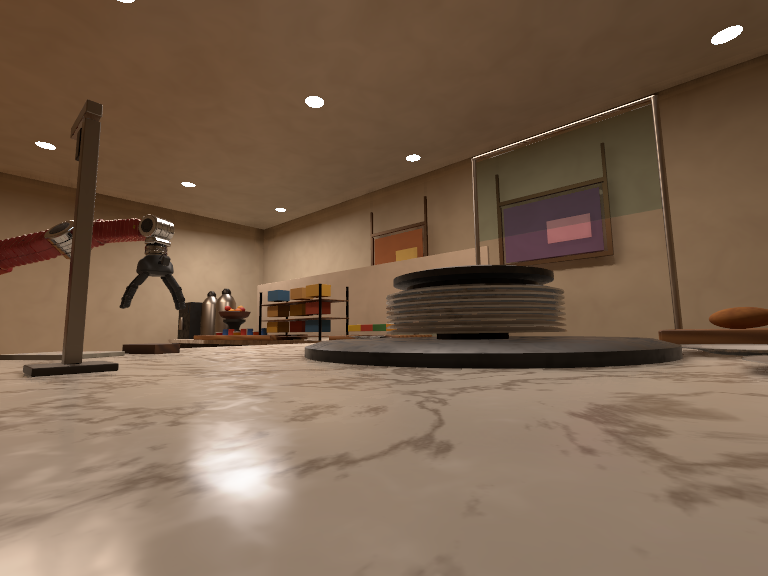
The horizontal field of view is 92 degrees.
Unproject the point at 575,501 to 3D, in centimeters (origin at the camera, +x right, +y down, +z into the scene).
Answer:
(6.2, 6.9, 12.0)

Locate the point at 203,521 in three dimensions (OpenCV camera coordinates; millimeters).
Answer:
(-54, 69, 111)

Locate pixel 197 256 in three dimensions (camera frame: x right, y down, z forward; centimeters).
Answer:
(-348.9, -58.9, 695.4)

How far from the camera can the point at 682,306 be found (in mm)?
3296

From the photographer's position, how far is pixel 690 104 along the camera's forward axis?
3372 millimetres

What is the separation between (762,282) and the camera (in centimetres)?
297.8

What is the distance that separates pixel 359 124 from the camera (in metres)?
4.03

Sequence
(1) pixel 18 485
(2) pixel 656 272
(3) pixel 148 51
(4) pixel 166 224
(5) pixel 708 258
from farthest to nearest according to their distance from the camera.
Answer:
(2) pixel 656 272, (5) pixel 708 258, (3) pixel 148 51, (4) pixel 166 224, (1) pixel 18 485

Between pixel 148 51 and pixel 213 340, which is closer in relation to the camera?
pixel 148 51

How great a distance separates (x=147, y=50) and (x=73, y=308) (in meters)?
3.34

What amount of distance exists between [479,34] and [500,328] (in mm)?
2929

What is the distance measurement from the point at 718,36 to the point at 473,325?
379.2 centimetres

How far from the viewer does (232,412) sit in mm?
263

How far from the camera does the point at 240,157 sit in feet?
15.58

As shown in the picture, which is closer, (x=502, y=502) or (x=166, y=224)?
(x=502, y=502)

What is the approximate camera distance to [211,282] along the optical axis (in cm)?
710.8

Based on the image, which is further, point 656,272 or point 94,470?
point 656,272

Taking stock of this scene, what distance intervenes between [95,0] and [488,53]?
2.84m

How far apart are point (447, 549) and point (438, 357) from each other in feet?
1.54

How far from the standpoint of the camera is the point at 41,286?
17.340 feet

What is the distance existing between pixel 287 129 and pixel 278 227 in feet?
12.42

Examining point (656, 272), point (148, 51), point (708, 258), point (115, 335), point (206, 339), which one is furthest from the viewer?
point (115, 335)

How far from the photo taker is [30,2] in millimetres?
2504
